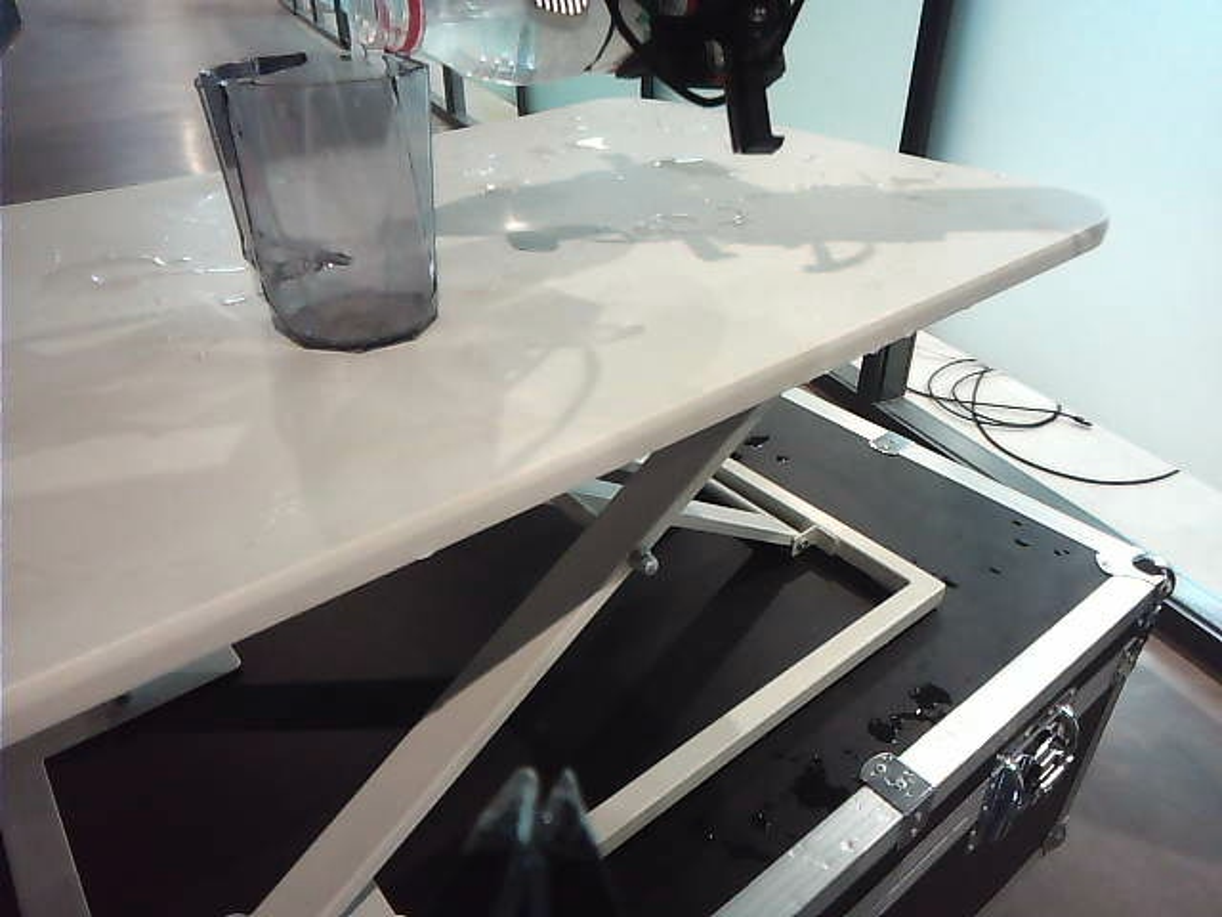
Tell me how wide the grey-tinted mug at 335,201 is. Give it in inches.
Around 3.0 in, I'd say.
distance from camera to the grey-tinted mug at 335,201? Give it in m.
Approximately 0.325 m.
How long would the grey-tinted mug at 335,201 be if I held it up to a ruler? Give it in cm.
11.3 cm.
